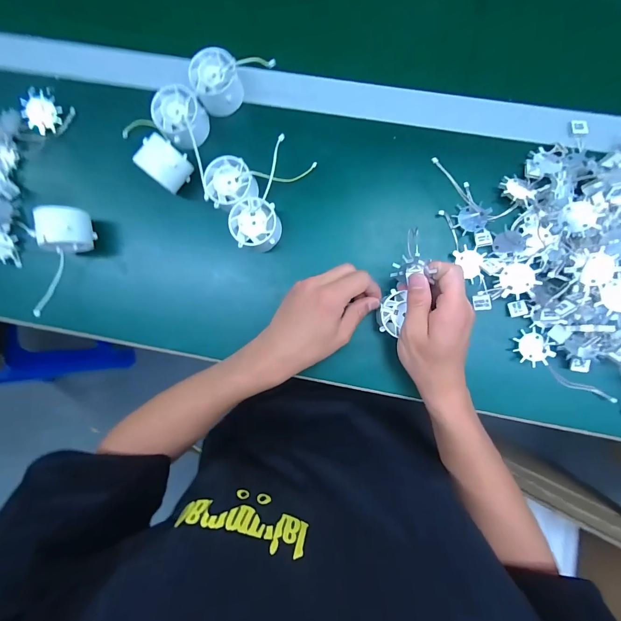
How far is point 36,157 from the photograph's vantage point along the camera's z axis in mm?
391

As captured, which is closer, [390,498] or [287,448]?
[390,498]

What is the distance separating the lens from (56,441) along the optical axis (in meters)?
1.117

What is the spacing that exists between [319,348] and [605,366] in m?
0.295

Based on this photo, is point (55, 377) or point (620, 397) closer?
point (620, 397)

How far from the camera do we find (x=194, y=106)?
342mm

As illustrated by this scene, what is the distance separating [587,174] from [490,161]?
0.094 meters

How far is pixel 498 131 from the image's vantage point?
14.08 inches

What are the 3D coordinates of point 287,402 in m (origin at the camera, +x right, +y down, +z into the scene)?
(-0.031, 0.126, 0.445)

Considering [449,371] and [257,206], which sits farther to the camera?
[257,206]

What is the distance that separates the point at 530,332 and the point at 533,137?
0.209m

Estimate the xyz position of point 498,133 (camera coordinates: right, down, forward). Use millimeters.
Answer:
(207, -195, 357)

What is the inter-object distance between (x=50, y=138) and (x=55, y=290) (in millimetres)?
182

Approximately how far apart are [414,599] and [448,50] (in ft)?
3.089

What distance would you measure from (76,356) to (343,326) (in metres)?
1.073

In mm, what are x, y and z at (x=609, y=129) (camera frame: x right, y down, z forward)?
(312, -189, 339)

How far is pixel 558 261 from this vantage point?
1.066 ft

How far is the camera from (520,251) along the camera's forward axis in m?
0.340

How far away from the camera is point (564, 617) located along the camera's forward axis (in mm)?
242

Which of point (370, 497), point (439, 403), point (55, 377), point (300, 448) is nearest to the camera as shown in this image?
point (370, 497)

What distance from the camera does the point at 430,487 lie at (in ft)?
1.008

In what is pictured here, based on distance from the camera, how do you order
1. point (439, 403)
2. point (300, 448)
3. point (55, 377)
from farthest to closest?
point (55, 377) → point (300, 448) → point (439, 403)

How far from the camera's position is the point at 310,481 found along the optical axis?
288 millimetres
